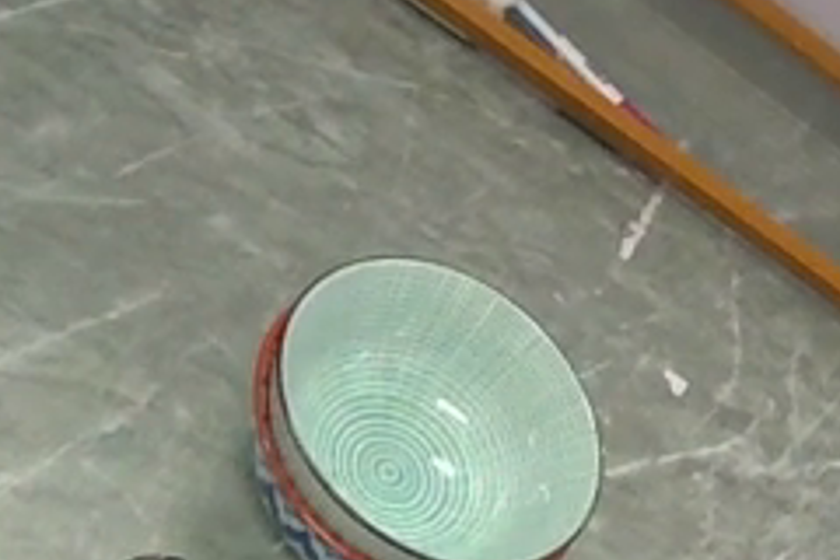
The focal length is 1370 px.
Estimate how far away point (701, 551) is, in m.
0.554
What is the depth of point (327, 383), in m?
0.438
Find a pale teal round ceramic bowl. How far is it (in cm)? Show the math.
Pixel: (439, 421)
Endpoints: (281, 421), (593, 421)
Size in the image = 593 - 281 = 312 px
Real size ≈ 10.2 cm
Distance from the camera = focal length * real size / size in the image = 1370 * 10.2 / 312 = 44.8 cm
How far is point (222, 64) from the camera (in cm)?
55.0
